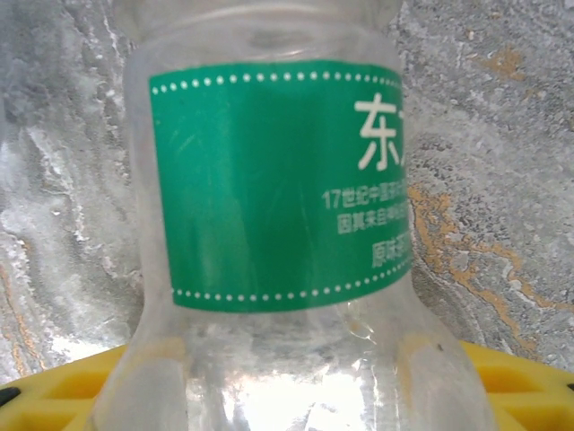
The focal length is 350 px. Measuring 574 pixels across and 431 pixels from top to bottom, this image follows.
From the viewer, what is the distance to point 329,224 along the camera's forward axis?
65mm

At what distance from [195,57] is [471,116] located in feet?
0.215

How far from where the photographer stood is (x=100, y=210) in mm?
87

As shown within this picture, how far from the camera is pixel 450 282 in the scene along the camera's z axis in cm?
9.3

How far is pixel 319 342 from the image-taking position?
0.069 metres

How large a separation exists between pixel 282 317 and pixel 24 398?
4.8 centimetres

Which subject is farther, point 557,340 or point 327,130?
point 557,340

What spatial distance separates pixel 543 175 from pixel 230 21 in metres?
0.083

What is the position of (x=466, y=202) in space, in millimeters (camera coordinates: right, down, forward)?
(46, -3, 89)

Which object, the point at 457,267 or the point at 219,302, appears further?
the point at 457,267

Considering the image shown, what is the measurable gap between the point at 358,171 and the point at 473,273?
0.051m

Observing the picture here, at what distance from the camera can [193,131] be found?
6.1cm

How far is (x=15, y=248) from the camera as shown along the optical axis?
8.8cm

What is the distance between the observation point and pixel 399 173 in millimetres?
75

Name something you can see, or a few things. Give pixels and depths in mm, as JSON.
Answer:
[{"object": "green label", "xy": [278, 180], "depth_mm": 61}]

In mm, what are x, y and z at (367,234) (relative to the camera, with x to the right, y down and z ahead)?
(15, 4, 68)

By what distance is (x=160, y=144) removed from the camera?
65 mm
